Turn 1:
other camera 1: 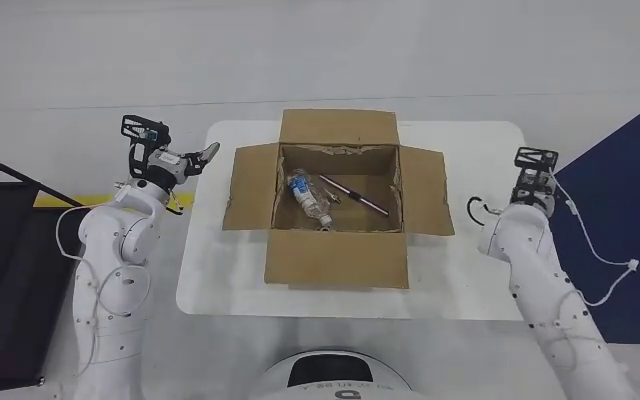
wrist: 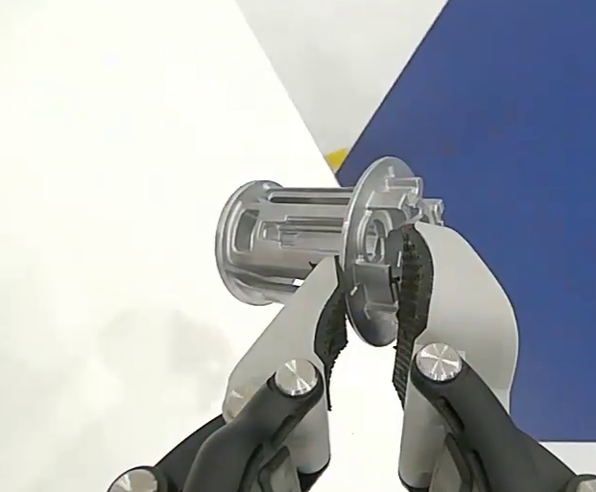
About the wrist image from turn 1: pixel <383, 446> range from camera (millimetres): 281
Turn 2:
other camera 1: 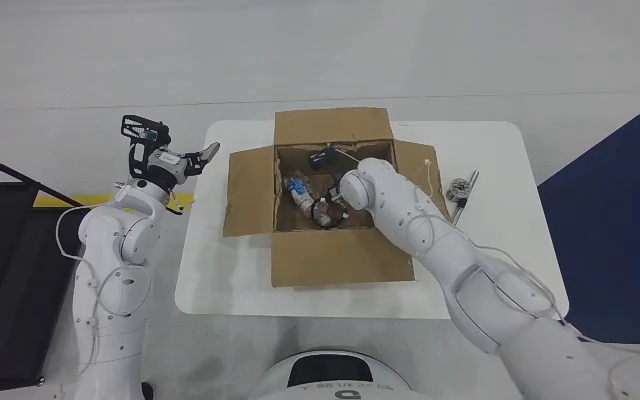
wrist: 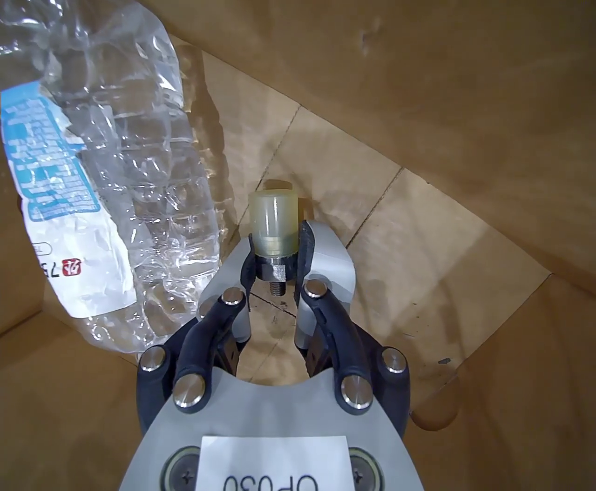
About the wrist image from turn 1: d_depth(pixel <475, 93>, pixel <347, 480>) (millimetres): 298
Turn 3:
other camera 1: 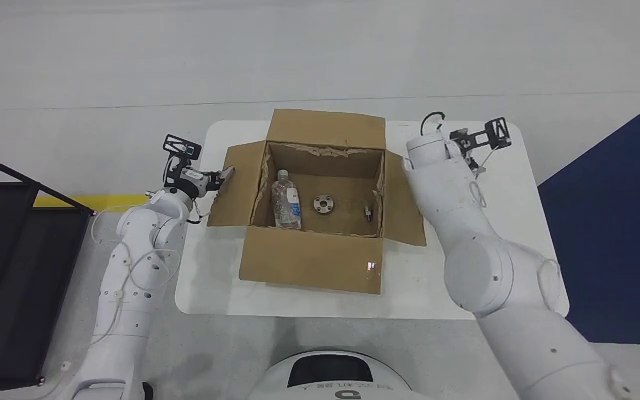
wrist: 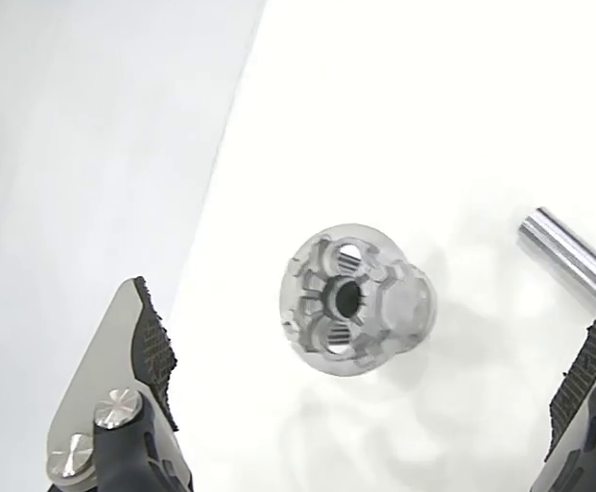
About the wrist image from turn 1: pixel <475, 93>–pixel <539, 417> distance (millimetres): 518
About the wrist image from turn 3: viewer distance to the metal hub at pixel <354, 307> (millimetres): 172
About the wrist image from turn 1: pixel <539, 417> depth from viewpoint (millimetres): 685
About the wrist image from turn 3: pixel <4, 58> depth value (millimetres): 1875
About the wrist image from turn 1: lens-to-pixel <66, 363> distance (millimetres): 261
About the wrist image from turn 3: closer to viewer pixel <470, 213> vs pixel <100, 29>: pixel <470, 213>
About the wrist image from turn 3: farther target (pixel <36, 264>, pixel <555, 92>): pixel <36, 264>
